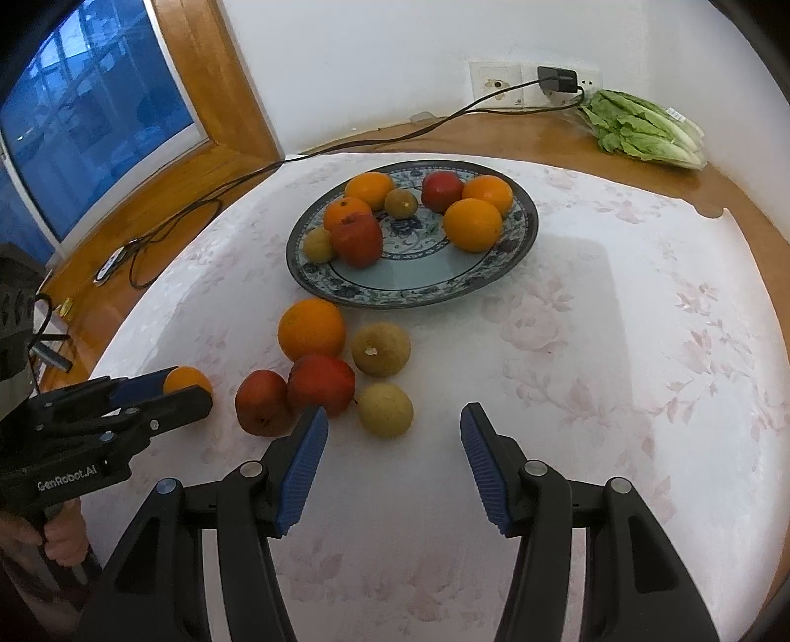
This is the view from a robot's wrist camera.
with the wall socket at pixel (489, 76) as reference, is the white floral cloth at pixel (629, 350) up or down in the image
Down.
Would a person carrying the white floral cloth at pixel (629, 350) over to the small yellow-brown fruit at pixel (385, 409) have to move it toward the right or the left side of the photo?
Left.
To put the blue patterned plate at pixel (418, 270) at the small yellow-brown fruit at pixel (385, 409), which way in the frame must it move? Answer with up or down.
Down.
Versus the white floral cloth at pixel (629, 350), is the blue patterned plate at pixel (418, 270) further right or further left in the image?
Left.
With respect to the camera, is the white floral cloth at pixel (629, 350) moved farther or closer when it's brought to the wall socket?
Farther.
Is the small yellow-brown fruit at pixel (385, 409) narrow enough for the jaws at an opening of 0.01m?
No.
